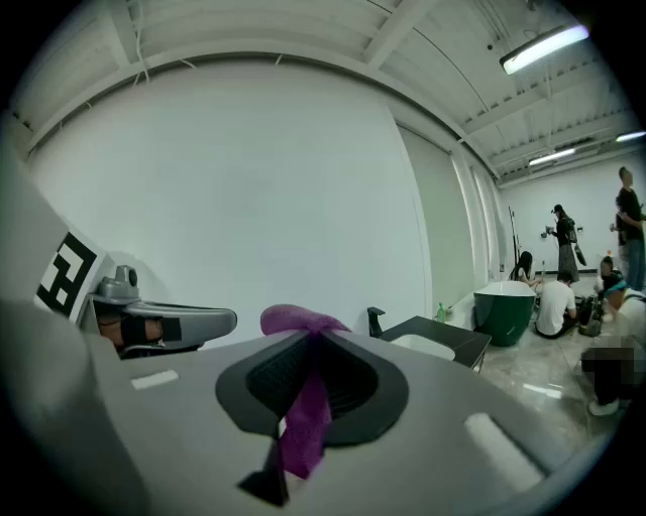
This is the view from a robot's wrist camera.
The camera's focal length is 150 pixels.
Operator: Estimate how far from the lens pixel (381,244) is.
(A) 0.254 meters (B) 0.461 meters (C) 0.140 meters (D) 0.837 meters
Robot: (D)
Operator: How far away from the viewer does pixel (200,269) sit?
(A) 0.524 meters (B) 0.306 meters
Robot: (A)
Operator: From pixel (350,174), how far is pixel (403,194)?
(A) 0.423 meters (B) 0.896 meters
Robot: (A)
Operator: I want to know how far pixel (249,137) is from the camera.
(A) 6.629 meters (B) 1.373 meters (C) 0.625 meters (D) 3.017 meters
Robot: (C)
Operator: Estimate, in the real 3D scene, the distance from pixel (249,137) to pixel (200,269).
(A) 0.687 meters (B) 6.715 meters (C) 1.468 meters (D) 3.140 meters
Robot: (A)
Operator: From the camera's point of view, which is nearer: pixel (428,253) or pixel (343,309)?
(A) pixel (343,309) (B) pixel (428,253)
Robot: (A)
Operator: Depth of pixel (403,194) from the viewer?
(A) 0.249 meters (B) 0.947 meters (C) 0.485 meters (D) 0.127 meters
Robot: (B)
